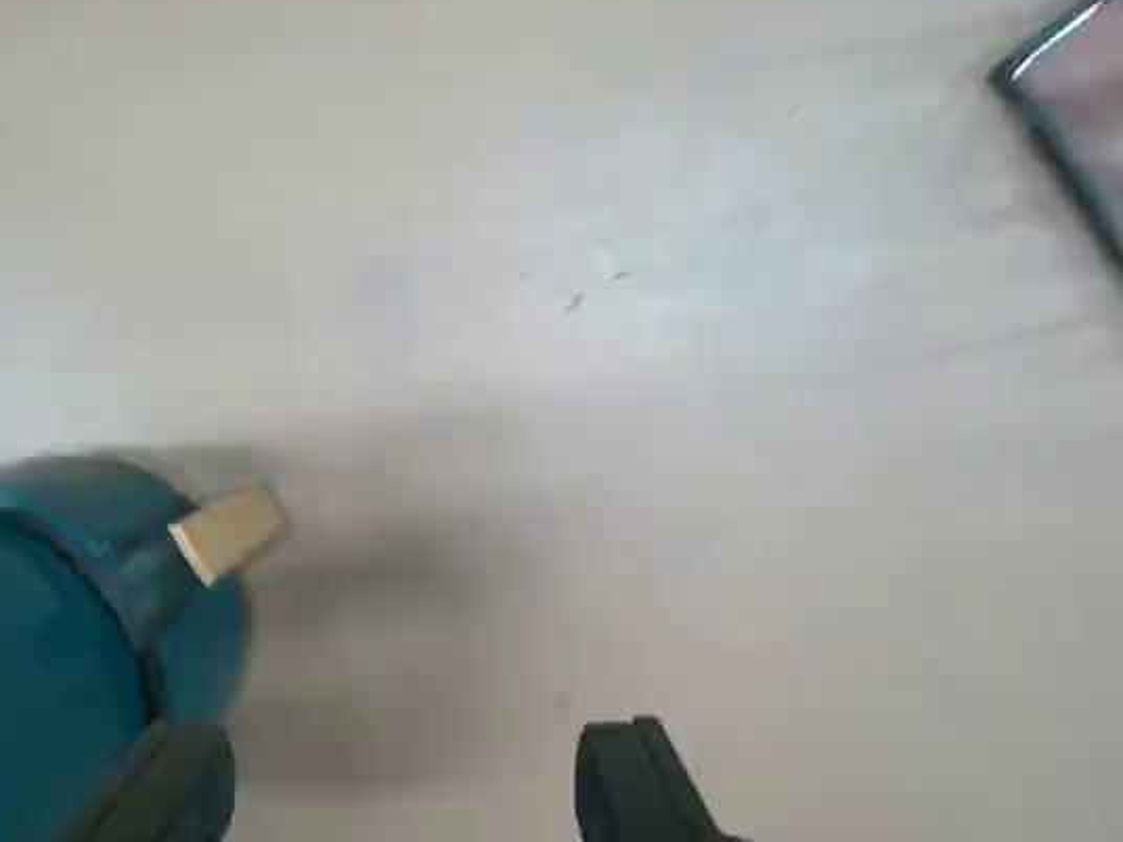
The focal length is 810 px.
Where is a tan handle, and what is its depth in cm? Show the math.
Position in the image: (227, 530)
Endpoints: (214, 500), (246, 559)
Size in the image = sqrt((246 - 214)^2 + (559 - 500)^2) = 67 px
Real size: about 4.1 cm
Distance from the camera = focal length * real size / size in the image = 810 * 4.1 / 67 = 49.6 cm
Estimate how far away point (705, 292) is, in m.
0.51
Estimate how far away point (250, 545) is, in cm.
49.7
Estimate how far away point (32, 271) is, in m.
0.52
